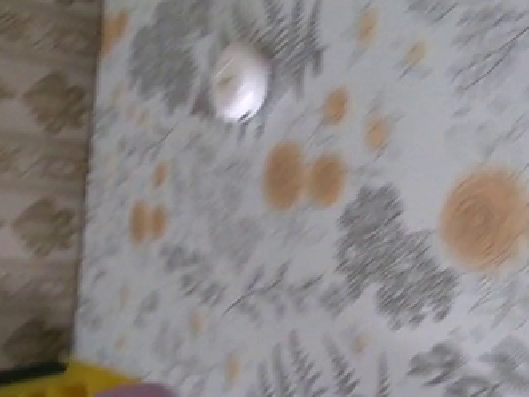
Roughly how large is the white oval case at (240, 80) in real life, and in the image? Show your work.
True span ≈ 4.7 cm
Edge pixels: (240, 42), (240, 120)
Span in pixels = 120 - 42 = 78 px
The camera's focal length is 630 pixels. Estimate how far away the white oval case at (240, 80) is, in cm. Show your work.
Distance = focal length · true span / span in pixels = 630 · 4.7 / 78 = 38.0 cm
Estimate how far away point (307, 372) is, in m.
0.35
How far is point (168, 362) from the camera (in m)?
0.49
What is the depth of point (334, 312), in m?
0.33
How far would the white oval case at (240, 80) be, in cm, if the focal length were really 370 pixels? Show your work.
Distance = focal length · true span / span in pixels = 370 · 4.7 / 78 = 22.3 cm
